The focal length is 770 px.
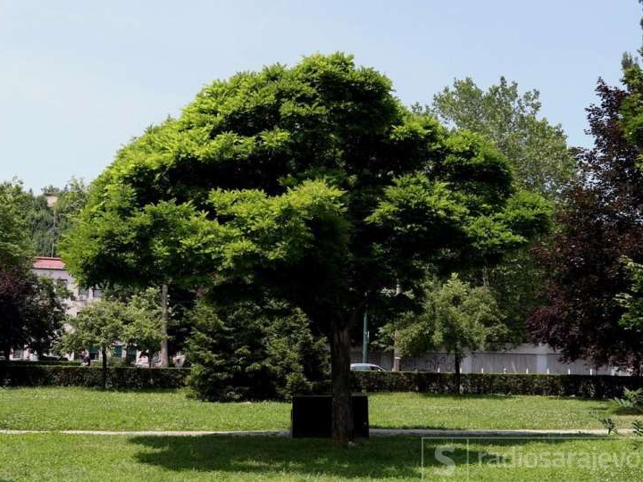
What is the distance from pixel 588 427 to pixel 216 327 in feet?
45.6

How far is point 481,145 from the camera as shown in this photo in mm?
16346

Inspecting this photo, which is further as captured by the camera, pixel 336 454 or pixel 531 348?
pixel 531 348

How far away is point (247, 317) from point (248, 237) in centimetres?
1688

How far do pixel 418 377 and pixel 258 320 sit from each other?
1119cm

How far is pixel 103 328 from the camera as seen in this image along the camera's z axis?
110ft

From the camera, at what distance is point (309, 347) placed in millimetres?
29465

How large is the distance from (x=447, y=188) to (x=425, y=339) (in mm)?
21399

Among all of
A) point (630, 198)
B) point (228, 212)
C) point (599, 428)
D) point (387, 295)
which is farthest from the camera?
point (630, 198)

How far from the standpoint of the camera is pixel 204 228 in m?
12.5

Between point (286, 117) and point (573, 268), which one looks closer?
point (286, 117)

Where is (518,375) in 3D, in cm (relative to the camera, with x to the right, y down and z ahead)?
(933, 637, 3646)

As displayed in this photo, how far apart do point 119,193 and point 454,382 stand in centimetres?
2622

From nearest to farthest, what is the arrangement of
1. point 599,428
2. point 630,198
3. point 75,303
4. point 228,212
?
point 228,212
point 599,428
point 630,198
point 75,303

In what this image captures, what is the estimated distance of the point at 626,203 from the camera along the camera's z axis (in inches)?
1049

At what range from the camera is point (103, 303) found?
115 feet

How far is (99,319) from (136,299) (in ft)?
12.5

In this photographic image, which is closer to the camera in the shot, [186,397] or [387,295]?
[387,295]

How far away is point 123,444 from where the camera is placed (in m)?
15.2

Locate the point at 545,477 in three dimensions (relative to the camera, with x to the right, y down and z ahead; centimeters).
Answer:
(335, 356, 1154)

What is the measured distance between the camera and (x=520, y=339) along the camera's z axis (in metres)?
50.0

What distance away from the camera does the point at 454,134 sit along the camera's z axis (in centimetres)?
1687

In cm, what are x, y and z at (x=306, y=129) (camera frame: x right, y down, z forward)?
(-28, -207, 1423)
